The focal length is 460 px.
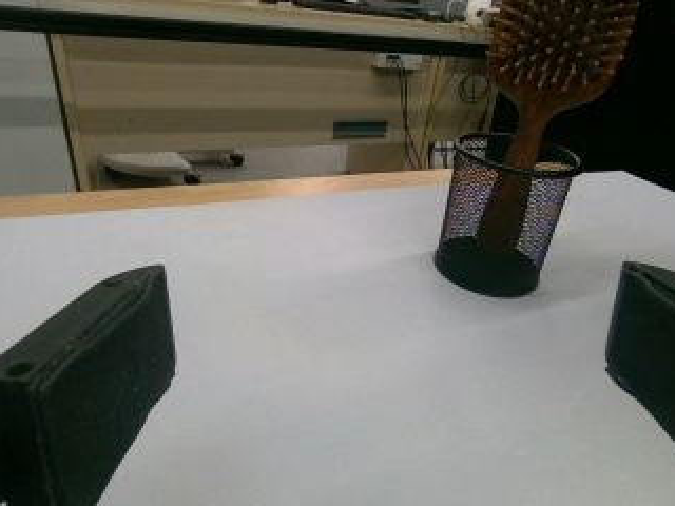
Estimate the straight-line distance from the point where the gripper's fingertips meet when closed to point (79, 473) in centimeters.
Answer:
7.2

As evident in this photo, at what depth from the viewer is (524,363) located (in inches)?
10.69

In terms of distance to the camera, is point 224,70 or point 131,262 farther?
point 224,70

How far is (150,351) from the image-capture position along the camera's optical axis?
3.24 inches

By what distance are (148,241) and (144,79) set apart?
3.559 feet

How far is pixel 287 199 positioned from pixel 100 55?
1034 millimetres

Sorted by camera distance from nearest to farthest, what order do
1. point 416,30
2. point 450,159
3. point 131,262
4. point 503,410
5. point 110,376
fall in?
point 110,376 → point 503,410 → point 131,262 → point 416,30 → point 450,159

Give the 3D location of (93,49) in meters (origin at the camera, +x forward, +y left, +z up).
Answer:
(1.170, 0.623, 0.521)

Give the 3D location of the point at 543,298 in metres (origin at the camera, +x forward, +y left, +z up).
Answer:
(0.337, -0.152, -0.034)

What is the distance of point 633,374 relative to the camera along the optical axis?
0.281 ft

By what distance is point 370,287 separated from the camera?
1.077 ft

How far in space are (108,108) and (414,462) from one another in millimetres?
1339

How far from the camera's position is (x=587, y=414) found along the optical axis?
241 millimetres

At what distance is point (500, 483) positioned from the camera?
201 millimetres

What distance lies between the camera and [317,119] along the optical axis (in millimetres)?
1519

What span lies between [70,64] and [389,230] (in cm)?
115.0

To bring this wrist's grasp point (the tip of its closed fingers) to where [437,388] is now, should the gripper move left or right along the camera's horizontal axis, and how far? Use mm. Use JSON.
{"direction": "right", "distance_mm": 44}

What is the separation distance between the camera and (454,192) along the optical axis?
33.0 centimetres

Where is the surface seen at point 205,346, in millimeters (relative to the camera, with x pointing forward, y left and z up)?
(260, 75, -53)

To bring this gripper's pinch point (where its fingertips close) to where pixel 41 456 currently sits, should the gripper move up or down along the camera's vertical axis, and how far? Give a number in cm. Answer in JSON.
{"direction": "down", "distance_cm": 1.8}

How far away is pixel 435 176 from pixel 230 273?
14.49 inches

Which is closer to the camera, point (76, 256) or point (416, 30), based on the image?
point (76, 256)

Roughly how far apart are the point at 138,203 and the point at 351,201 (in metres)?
0.209

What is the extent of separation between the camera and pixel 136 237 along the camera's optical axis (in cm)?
35.9

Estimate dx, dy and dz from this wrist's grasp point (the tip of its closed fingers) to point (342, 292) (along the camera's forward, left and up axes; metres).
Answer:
(0.206, 0.007, -0.020)

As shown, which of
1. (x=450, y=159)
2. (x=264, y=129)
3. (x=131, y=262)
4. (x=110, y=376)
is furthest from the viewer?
(x=450, y=159)

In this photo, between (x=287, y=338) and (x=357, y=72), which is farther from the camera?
(x=357, y=72)
